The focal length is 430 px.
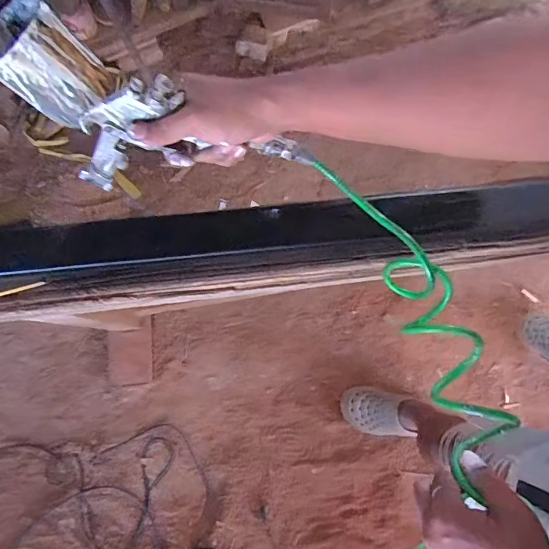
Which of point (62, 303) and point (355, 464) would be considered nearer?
point (62, 303)

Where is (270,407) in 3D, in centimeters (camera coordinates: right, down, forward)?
(-1.4, 39.8, 126.7)

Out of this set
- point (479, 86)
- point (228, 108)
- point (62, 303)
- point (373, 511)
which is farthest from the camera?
point (373, 511)

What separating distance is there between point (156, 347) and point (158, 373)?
3.13 inches

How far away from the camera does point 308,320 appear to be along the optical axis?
131.9cm

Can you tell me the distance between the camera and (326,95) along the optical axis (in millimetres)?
375

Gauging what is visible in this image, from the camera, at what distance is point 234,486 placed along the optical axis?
1191mm

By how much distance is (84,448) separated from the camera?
47.36 inches

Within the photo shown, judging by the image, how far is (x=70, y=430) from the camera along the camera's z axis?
1.221 m

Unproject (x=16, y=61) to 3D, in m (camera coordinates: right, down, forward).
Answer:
(-0.214, -0.176, 0.351)

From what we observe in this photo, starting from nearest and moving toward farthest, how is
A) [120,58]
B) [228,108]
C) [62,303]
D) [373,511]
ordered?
[228,108], [62,303], [373,511], [120,58]

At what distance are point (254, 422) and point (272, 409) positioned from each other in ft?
0.214

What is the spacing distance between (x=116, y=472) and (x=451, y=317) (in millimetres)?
1086

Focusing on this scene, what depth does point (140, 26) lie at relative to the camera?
1.379 metres

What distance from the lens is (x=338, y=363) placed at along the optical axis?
1.294 meters

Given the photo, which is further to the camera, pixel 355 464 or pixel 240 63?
pixel 240 63

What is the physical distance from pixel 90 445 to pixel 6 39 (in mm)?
1116

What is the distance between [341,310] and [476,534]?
3.186 feet

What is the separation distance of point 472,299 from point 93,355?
1.168 m

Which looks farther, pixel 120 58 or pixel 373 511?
pixel 120 58

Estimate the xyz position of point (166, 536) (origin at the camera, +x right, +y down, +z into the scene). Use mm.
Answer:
(-292, 711, 1131)

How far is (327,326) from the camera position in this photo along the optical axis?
131.3 centimetres

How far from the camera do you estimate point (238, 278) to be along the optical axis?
0.590 m
